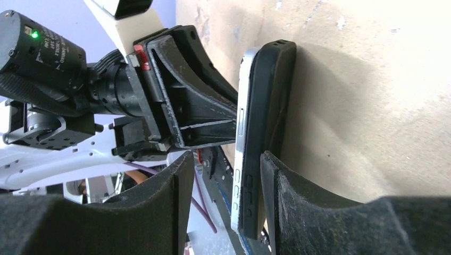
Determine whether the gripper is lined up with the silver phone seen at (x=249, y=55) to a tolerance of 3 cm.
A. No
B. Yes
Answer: A
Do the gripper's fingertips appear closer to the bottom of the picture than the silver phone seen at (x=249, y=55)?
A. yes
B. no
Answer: A
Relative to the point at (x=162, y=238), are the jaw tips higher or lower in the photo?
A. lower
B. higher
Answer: B
